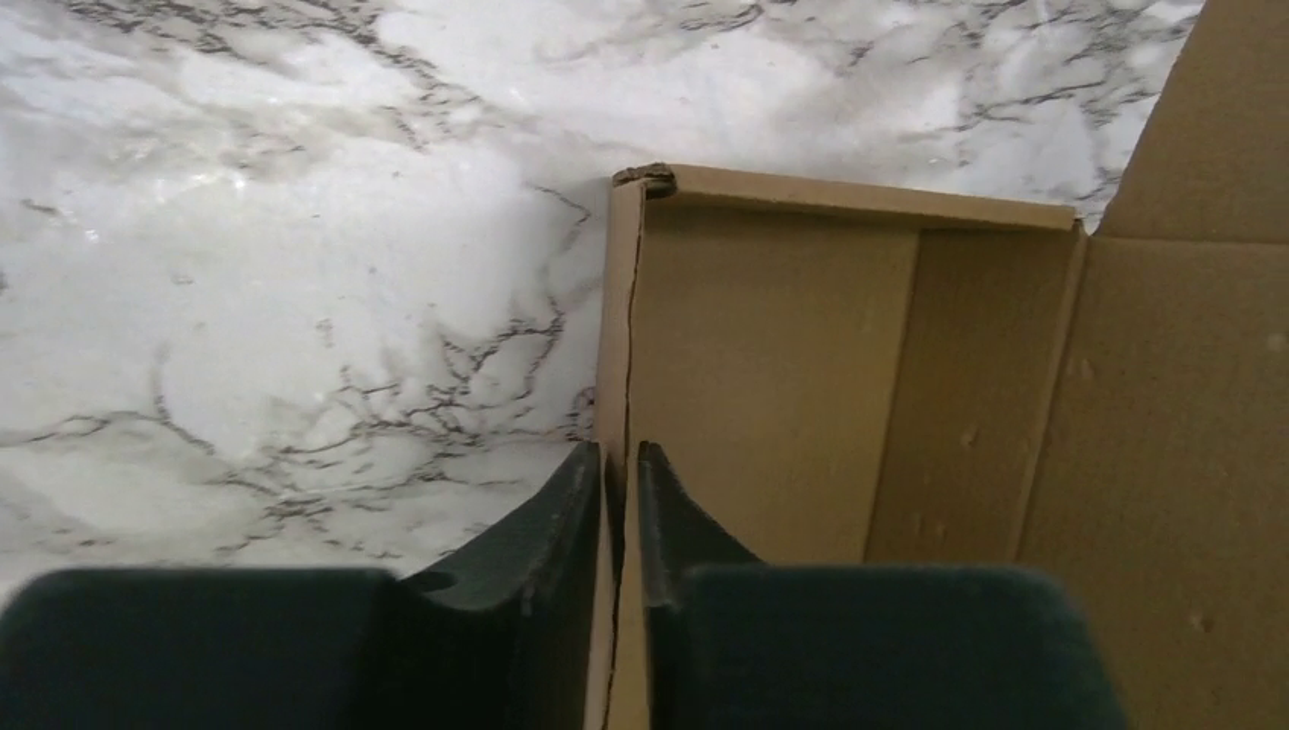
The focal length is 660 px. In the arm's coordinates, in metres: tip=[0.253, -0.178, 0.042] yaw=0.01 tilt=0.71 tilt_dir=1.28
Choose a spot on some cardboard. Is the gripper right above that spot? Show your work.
Cardboard: pixel (937, 380)
Going straight down, the gripper lands at: (595, 422)
Error right in the image ≈ 0.096 m
Error up in the image ≈ 0.009 m
Image right, in the arm's axes = (cos(yaw), sin(yaw)) = (cos(0.01), sin(0.01)) = (1.000, 0.010)
Image up, in the arm's axes = (-sin(yaw), cos(yaw)) = (-0.010, 1.000)
Move = error right * image right + error up * image up = 0.096 * (1.000, 0.010) + 0.009 * (-0.010, 1.000) = (0.096, 0.010) m
Goal = tip + move = (0.253, -0.178) + (0.096, 0.010) = (0.349, -0.168) m
Distance to move = sqrt(0.096^2 + 0.010^2) = 0.097 m
Lined up (within 0.02 m)? 0.097 >= 0.02, so no
